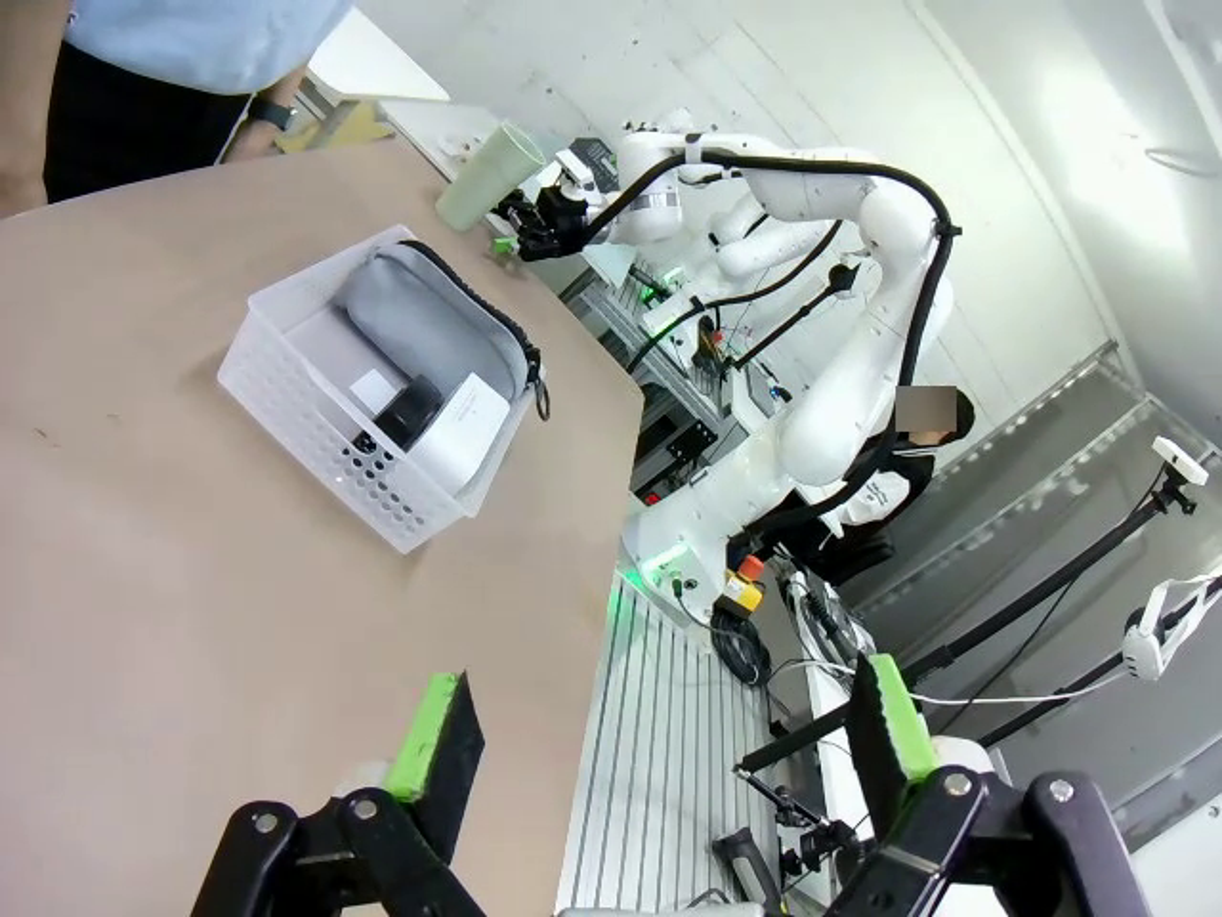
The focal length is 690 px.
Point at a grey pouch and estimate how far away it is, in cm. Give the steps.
Pixel: (405, 297)
Endpoints: (364, 264), (517, 397)
Apparent span = √((517 - 364)² + (397 - 264)²) = 203 px
Real span ≈ 18.8 cm
Distance from the camera = focal length · real span / apparent span = 690 · 18.8 / 203 = 63.9 cm
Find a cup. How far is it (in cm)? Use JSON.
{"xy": [506, 161], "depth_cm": 88.9}
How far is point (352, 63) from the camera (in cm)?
106.0
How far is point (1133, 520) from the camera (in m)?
0.568
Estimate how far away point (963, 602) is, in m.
3.121
